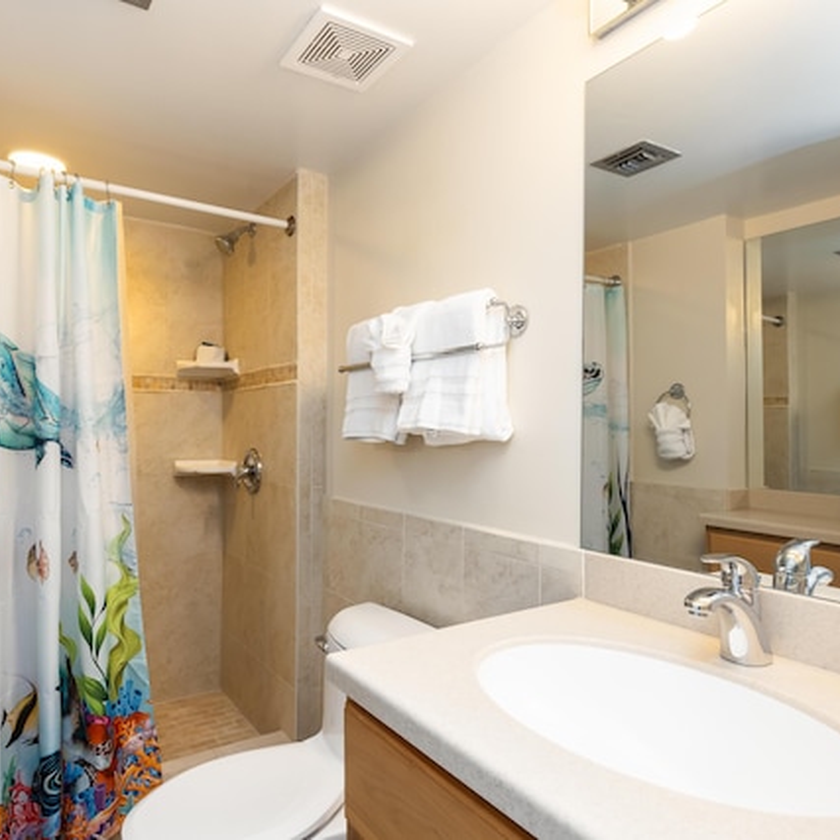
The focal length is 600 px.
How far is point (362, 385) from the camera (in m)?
1.629
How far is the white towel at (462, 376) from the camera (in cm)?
135.7
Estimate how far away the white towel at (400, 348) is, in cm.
147.2
